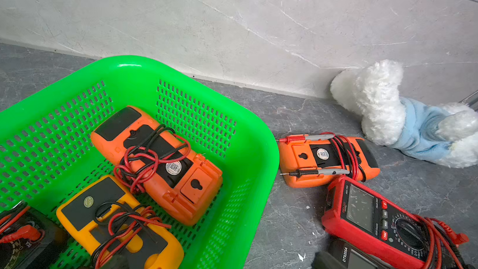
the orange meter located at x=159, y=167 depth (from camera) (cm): 24.4
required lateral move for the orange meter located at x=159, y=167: left
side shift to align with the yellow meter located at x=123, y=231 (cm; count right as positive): -10.0
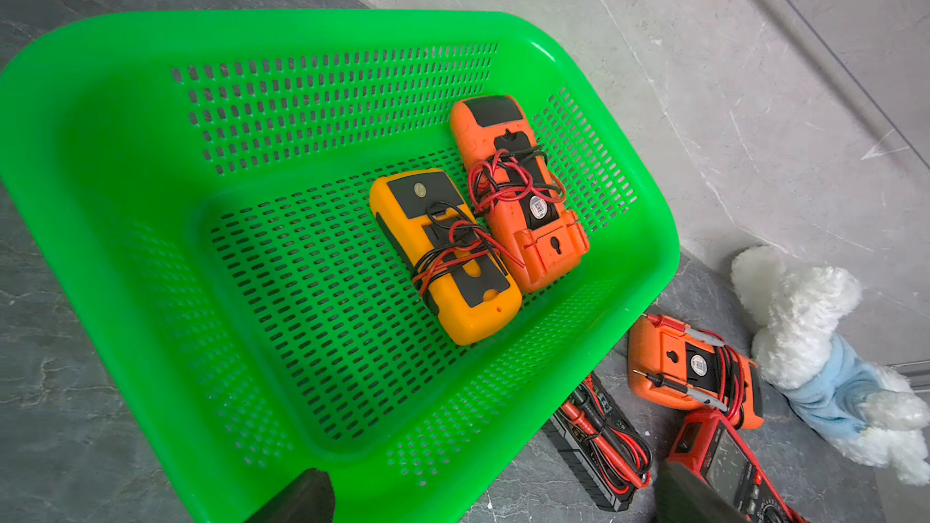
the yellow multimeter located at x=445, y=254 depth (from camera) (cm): 24.8
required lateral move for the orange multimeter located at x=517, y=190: right
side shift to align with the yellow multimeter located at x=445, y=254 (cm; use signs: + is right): -3.5
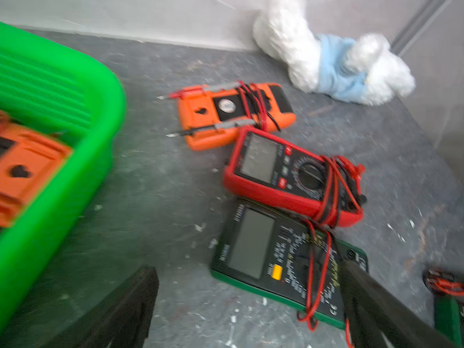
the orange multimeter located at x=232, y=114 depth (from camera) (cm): 26.9
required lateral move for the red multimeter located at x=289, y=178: right
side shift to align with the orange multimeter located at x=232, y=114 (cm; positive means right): -2.1
